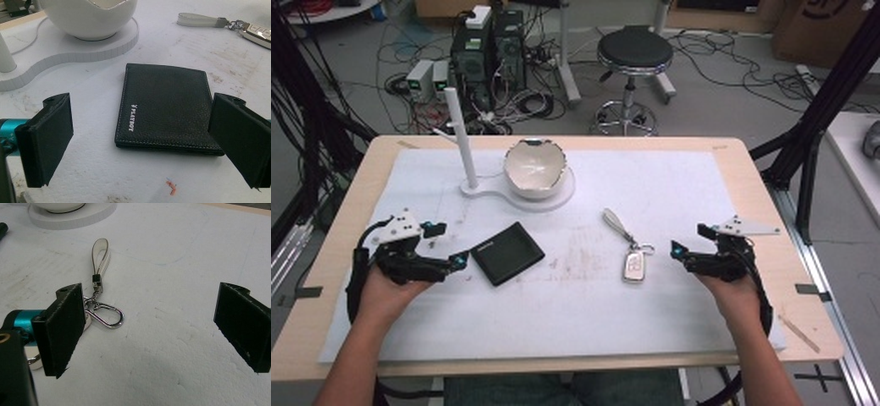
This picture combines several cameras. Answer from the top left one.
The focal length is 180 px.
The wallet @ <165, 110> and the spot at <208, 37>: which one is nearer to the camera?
the wallet @ <165, 110>
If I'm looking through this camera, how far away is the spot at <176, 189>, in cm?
15.1 cm
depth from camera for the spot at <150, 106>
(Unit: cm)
19.3 cm
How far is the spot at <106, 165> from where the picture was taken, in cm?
16.0 cm
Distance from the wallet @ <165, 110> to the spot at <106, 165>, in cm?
7.9 cm
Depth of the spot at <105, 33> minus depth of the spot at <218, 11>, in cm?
-17.8 cm
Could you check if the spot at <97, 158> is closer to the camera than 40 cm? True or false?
true
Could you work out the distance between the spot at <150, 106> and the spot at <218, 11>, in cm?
36.9 cm
